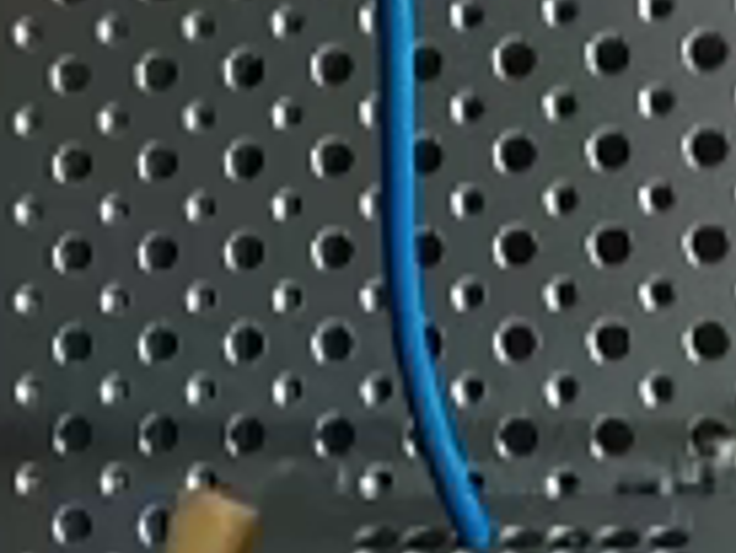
What depth would a depth sensor at the camera report for the point at (550, 271)?
1: 33.5 centimetres
2: 21.2 centimetres
3: 13.4 centimetres
1
Tell me how far into the scene the point at (67, 56) sits, measured from the camera.
1: 145.2 centimetres
2: 36.7 centimetres
3: 18.4 centimetres
4: 73.0 centimetres
2
how far apart the point at (51, 51) and the point at (550, 271)
1: 40.2 centimetres
2: 22.2 centimetres
3: 12.3 centimetres
3
how far apart the point at (620, 383) and the point at (40, 501)
1: 6.7 centimetres
2: 13.2 centimetres
2
the camera and the point at (496, 185) more than 40 centimetres apart?
1: No
2: Yes
1
depth from camera for the point at (615, 351)
1: 16.9 centimetres
2: 33.7 centimetres
2
depth from camera for the point at (51, 51)
1: 20.9 centimetres
2: 36.8 centimetres
2
